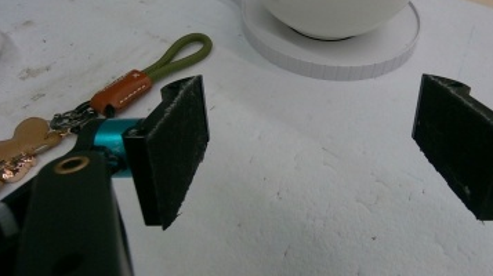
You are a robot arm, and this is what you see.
Would you mind estimating how wide the orange tag seen at (131, 86) is? Use a full sentence. The physical width of the orange tag seen at (131, 86) comes out to 0.019 m.
What size is the orange tag seen at (131, 86) along its longest edge? Use a full sentence. Tip to tip, the orange tag seen at (131, 86) measures about 0.041 m.
Give me the range from the camera to the keychain seen at (37, 134). Use a full sentence. Looking through the camera, the keychain seen at (37, 134) is about 0.187 m away.
